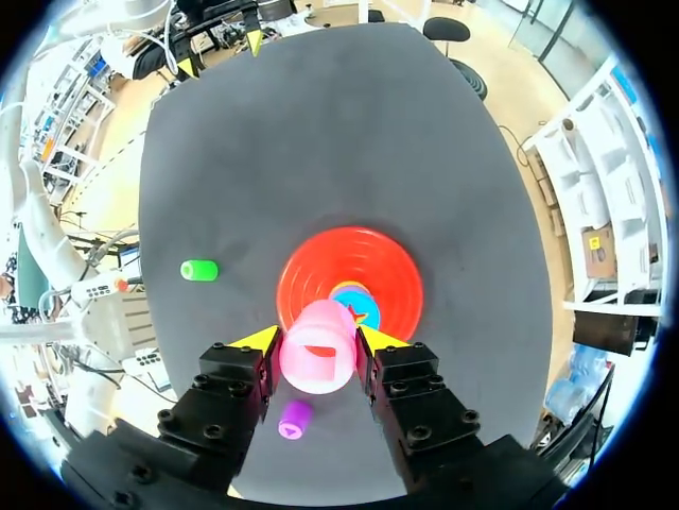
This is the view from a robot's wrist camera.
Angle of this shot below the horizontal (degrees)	84
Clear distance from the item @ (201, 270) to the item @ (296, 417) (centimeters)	19.5
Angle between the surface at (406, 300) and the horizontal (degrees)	2
